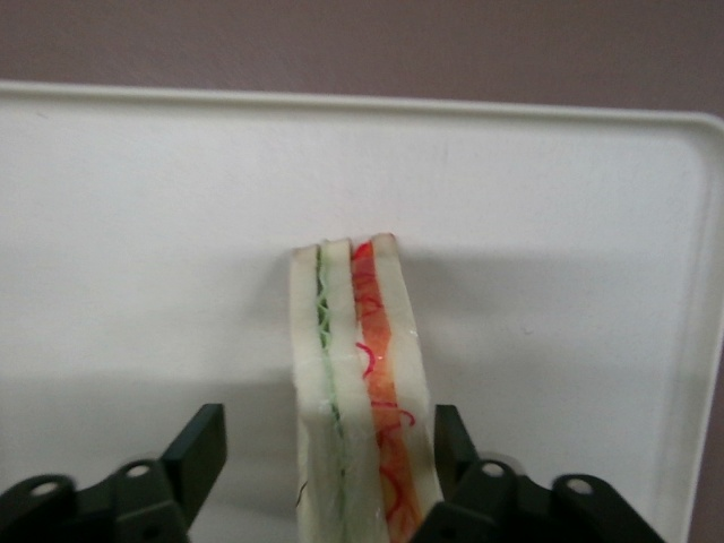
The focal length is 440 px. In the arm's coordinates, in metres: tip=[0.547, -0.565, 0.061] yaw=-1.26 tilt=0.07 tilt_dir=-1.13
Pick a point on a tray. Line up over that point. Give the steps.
Tray: pixel (147, 226)
Where the gripper would land: (332, 417)
Gap right in the image ≈ -0.081 m
Gap up in the image ≈ 0.070 m
Image right, in the arm's axes = (cos(yaw), sin(yaw)) = (cos(-1.26), sin(-1.26)) = (0.306, -0.952)
Image up, in the arm's axes = (-sin(yaw), cos(yaw)) = (0.952, 0.306)
Move = gap right * image right + gap up * image up = -0.081 * (0.306, -0.952) + 0.070 * (0.952, 0.306) = (0.042, 0.099) m
Target = tip + move = (0.547, -0.565) + (0.042, 0.099) = (0.589, -0.466) m
Distance to move = sqrt(0.042^2 + 0.099^2) = 0.108 m
Lined up before moving (within 0.02 m)? 0.108 >= 0.02, so no
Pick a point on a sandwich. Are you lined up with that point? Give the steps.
Sandwich: pixel (360, 396)
Where the gripper would land: (332, 417)
Gap right in the image ≈ 0.010 m
Gap up in the image ≈ 0.017 m
Image right, in the arm's axes = (cos(yaw), sin(yaw)) = (cos(-1.26), sin(-1.26)) = (0.306, -0.952)
Image up, in the arm's axes = (-sin(yaw), cos(yaw)) = (0.952, 0.306)
Move = gap right * image right + gap up * image up = 0.010 * (0.306, -0.952) + 0.017 * (0.952, 0.306) = (0.019, -0.004) m
Target = tip + move = (0.547, -0.565) + (0.019, -0.004) = (0.566, -0.569) m
Distance to move = sqrt(0.019^2 + (-0.004)^2) = 0.019 m
Lined up (within 0.02 m)? 0.019 < 0.02, so yes
